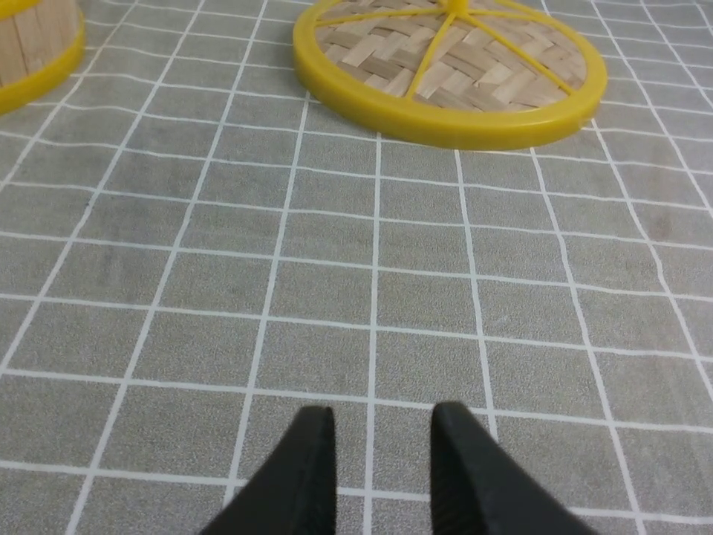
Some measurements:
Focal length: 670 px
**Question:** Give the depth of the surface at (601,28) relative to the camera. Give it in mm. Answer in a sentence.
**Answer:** The photo places the surface at (601,28) at a depth of 597 mm.

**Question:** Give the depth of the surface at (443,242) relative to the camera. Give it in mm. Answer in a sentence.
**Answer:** The photo places the surface at (443,242) at a depth of 353 mm.

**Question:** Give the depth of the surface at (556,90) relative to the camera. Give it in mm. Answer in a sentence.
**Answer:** The photo places the surface at (556,90) at a depth of 452 mm.

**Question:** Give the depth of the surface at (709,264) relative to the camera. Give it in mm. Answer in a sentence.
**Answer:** The photo places the surface at (709,264) at a depth of 359 mm.

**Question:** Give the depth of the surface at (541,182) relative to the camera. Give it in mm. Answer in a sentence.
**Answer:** The photo places the surface at (541,182) at a depth of 405 mm.

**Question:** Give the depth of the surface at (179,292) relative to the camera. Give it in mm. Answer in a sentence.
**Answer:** The photo places the surface at (179,292) at a depth of 308 mm.

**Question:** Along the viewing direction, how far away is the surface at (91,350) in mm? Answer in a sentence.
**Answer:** From the lens, the surface at (91,350) is about 278 mm away.

